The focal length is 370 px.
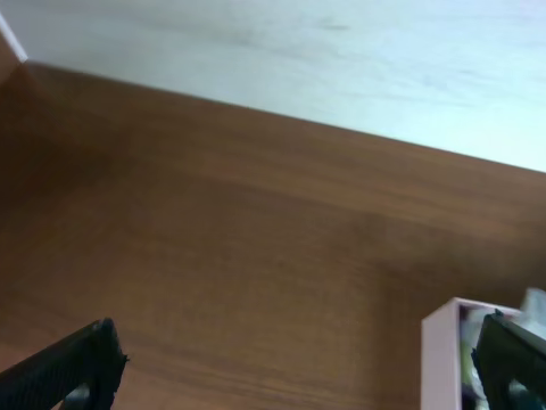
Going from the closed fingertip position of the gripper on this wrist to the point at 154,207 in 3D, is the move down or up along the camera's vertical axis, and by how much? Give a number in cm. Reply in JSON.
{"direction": "up", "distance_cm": 3.0}

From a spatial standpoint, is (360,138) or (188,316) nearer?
(188,316)

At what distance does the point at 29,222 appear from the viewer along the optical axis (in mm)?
511

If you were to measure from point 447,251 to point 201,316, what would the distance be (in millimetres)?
333

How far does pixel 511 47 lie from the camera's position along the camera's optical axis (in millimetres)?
419

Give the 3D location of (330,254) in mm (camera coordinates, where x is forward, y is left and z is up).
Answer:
(486, -77, -66)

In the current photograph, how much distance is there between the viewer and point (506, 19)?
397 millimetres

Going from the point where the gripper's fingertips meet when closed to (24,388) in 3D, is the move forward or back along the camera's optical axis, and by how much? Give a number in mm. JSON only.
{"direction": "back", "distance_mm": 28}

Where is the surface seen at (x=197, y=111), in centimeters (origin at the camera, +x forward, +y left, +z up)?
(62.4, 12.4, 15.6)

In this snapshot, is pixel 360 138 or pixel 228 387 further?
pixel 360 138

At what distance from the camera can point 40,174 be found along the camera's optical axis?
55.2 cm

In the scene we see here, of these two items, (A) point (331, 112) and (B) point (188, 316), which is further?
(A) point (331, 112)

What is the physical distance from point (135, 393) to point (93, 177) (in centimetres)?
30.4

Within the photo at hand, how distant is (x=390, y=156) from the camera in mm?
576

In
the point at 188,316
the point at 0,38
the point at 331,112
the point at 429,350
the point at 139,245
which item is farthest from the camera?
the point at 0,38

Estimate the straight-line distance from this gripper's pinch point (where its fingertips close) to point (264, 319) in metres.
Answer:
0.36

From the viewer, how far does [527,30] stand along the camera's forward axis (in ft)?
1.31

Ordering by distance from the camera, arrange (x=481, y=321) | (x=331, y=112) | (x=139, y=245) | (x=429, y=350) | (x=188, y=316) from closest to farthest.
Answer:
1. (x=481, y=321)
2. (x=429, y=350)
3. (x=188, y=316)
4. (x=139, y=245)
5. (x=331, y=112)

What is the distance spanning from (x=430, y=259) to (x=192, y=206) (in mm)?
333

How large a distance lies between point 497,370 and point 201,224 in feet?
1.48

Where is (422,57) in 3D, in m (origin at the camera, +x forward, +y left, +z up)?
(0.464, -0.194, 0.192)

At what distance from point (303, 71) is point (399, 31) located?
147mm

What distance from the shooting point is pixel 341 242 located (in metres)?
0.49

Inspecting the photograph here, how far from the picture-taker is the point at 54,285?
0.46m

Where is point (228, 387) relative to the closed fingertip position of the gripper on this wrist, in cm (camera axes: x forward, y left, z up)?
(30.7, 5.5, -16.3)

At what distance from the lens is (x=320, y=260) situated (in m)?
0.48

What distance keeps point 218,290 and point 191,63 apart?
0.35 metres
